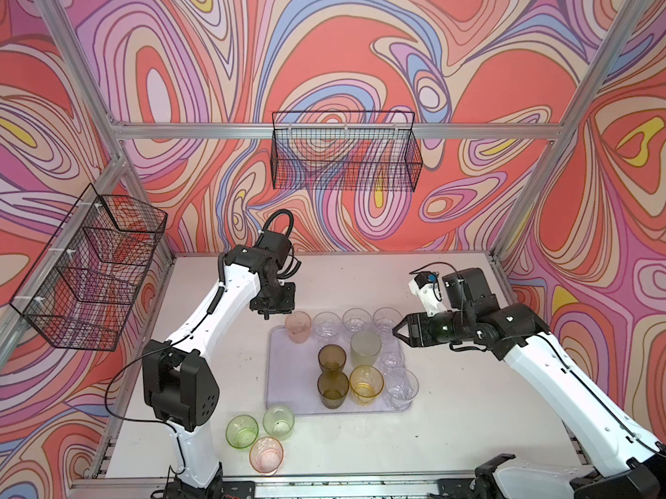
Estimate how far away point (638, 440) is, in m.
0.406
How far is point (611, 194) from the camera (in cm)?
78.4
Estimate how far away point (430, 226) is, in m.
1.188
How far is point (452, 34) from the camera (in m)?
0.781
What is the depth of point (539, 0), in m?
0.726
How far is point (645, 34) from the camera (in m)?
0.707
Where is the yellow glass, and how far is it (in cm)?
(366, 383), 90.6 cm
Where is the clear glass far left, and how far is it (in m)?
(355, 319), 0.999 m
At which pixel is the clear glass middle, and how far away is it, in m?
(326, 325), 0.993 m
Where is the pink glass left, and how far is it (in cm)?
(266, 455), 81.0 cm
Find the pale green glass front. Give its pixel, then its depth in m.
(366, 345), 0.875 m
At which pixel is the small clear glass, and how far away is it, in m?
(392, 359), 0.931 m
